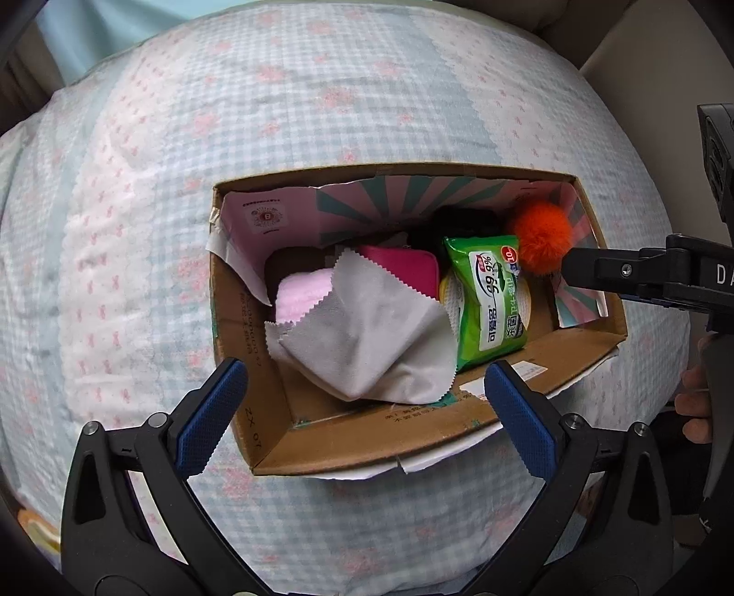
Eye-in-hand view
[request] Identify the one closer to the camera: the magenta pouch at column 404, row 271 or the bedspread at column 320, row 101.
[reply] The magenta pouch
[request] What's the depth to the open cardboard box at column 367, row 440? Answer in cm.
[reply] 14.7 cm
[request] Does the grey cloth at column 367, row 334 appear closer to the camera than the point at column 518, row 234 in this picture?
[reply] Yes
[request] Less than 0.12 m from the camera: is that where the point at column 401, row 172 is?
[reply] No
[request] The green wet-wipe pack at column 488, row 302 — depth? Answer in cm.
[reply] 20.2 cm
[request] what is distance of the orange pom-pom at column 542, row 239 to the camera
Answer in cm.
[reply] 21.6 cm
